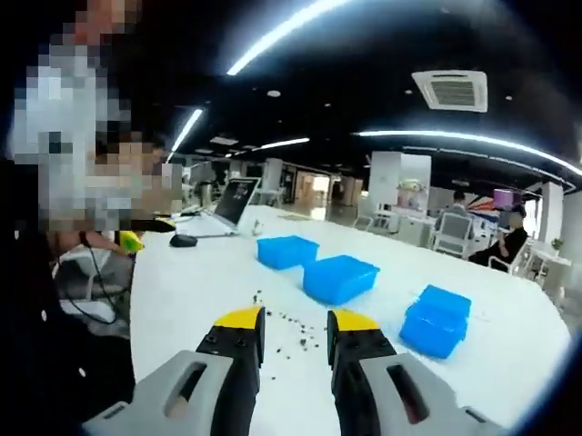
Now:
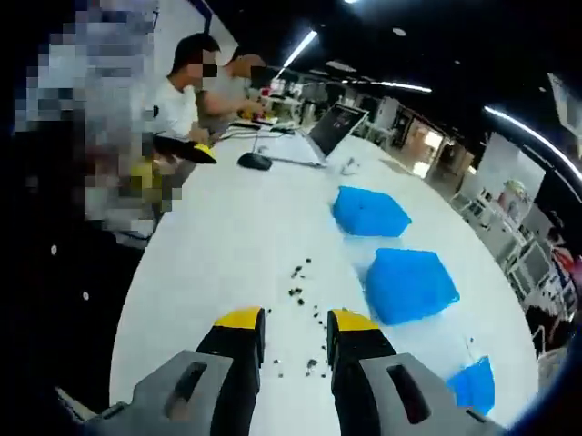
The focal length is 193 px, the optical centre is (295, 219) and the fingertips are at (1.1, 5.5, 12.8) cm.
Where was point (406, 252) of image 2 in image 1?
[324, 262]
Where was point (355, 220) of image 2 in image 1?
[277, 259]
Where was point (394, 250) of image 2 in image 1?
[314, 263]
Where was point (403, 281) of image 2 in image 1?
[330, 275]
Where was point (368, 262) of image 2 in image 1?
[300, 277]
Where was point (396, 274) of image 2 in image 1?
[324, 276]
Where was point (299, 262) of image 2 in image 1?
[253, 294]
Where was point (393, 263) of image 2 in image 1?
[318, 271]
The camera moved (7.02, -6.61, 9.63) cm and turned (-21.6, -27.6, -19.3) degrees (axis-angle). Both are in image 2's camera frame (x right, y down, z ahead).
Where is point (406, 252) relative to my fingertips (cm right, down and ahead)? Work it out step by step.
Match in image 1: (324, 262)
Lens distortion: too large to triangulate
Depth by eye: about 29.9 cm
Right of the camera: about 19.6 cm
Down from the camera: about 6.0 cm
From the fingertips = (right, down, depth) - fingertips = (19.6, 6.0, 29.9) - (1.1, 5.5, 12.8) = (18.5, 0.5, 17.1) cm
Between the fingers? no
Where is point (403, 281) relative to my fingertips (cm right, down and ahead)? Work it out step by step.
Match in image 1: (330, 275)
Lens distortion: too large to triangulate
Depth by eye: about 25.4 cm
Right of the camera: about 16.7 cm
Down from the camera: about 9.6 cm
From the fingertips = (right, down, depth) - fingertips = (16.7, 9.6, 25.4) - (1.1, 5.5, 12.8) = (15.6, 4.1, 12.6) cm
Between the fingers? no
